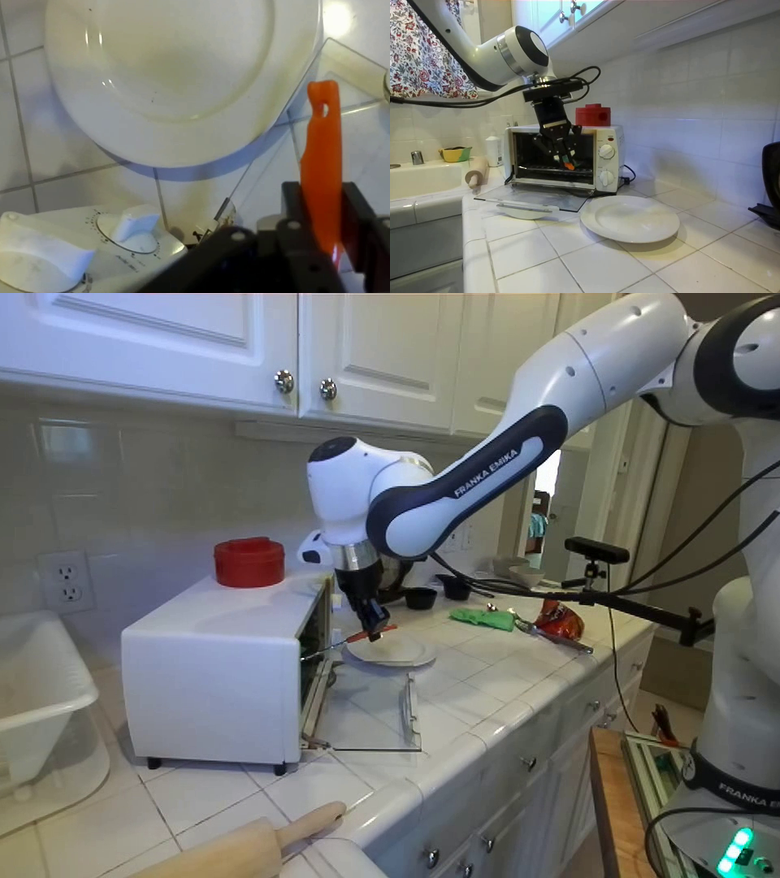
<question>Tell me the distance from the camera to the spot at pixel (281, 175).
a: 11.1 in
b: 3.0 in
c: 5.7 in</question>
<answer>a</answer>
<question>Let me check the distance from the orange-handled utensil at (324, 142) to the spot at pixel (65, 154).
a: 9.8 in
b: 18.4 in</question>
<answer>a</answer>
<question>What's the range from the camera to the orange-handled utensil at (324, 142)?
a: 6.0 in
b: 4.1 in</question>
<answer>a</answer>
<question>Compute the depth of the spot at pixel (258, 25) in camera coordinates.
a: 21.7 in
b: 42.5 in
c: 83.2 in
d: 11.1 in</question>
<answer>d</answer>
<question>Seen from the camera, which is farther off, the spot at pixel (287, 63) or the spot at pixel (65, 154)?
a: the spot at pixel (65, 154)
b: the spot at pixel (287, 63)</question>
<answer>a</answer>
